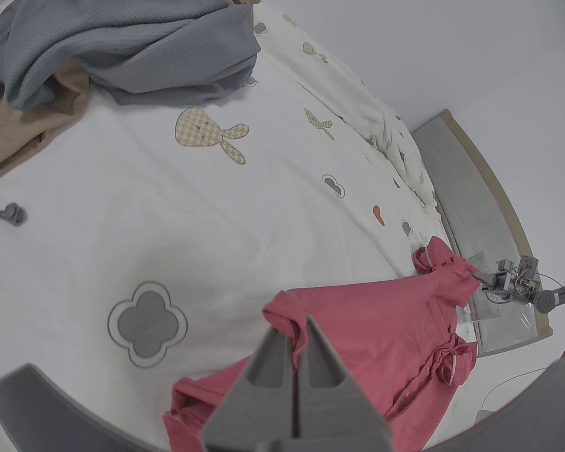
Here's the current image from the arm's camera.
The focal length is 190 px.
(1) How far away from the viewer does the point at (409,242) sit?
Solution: Roughly 0.403 meters.
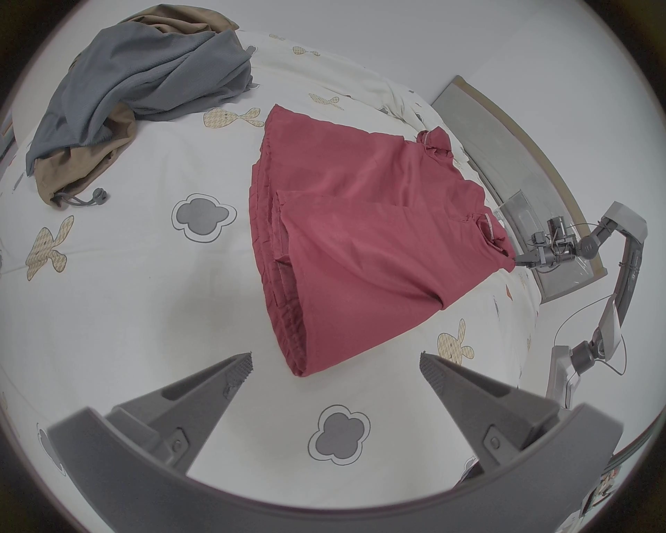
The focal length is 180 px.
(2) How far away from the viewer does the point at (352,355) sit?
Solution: Roughly 0.105 meters.
